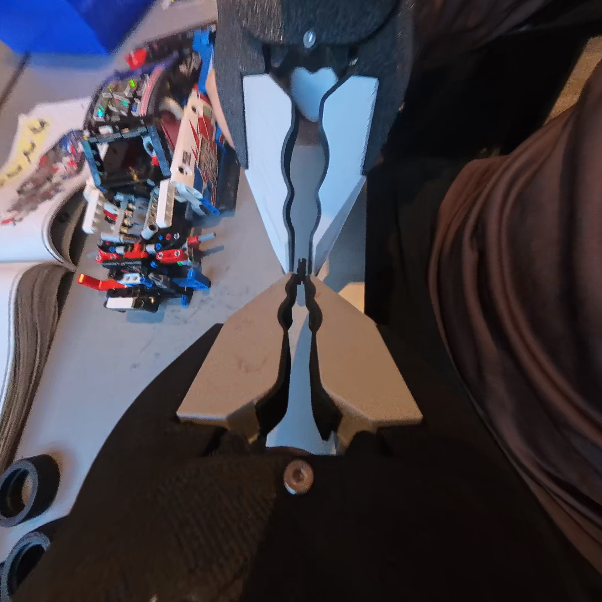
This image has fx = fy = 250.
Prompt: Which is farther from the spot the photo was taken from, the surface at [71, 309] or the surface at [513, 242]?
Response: surface at [71, 309]

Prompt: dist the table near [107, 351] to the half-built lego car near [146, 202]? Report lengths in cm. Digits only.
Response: 13.5

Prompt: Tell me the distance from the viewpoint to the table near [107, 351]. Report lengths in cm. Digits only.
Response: 22.1

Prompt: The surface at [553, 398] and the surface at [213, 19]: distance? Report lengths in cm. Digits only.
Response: 54.7

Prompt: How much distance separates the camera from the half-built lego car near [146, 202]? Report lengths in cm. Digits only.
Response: 21.8

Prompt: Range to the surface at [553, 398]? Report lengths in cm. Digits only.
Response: 14.5

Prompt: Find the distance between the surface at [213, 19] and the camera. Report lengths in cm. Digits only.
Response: 34.2

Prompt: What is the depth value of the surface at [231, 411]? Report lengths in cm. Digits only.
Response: 6.6

